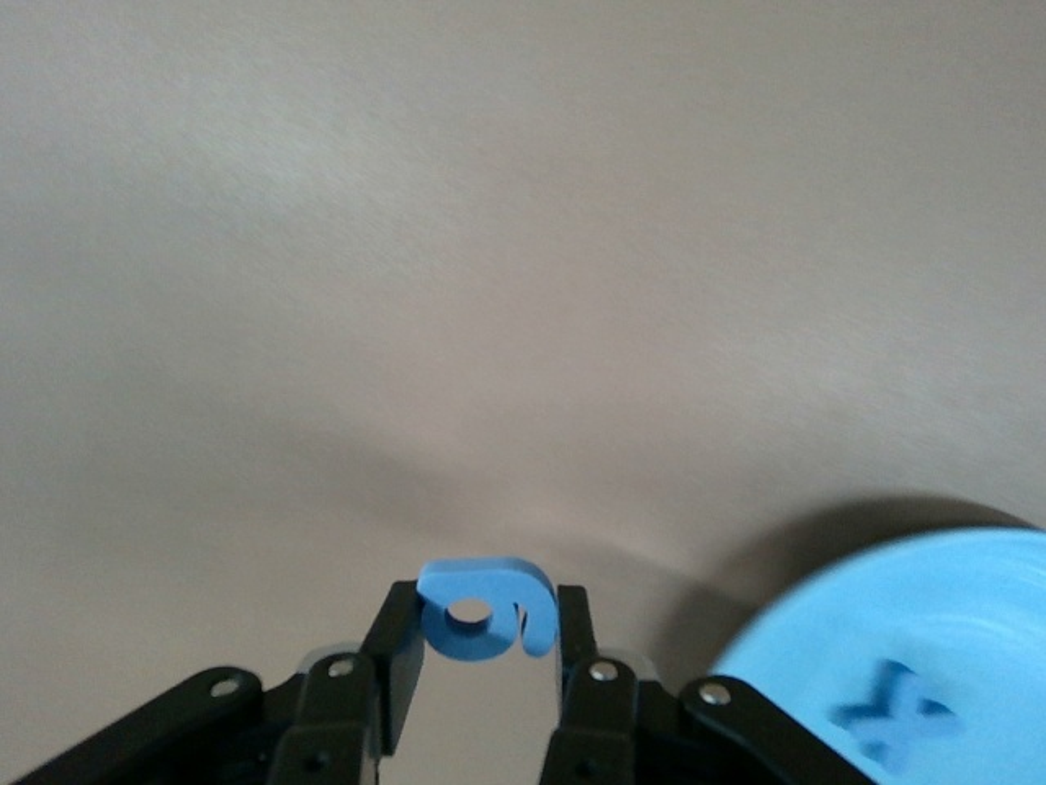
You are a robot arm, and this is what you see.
To slide the blue plate located at x=906, y=653 away from the centre of the photo, which side of it should you push on, left or right?
left
Which image half, left or right, should the arm drop a lid in so it shares a side with the part of the blue plate located at x=906, y=653?
right
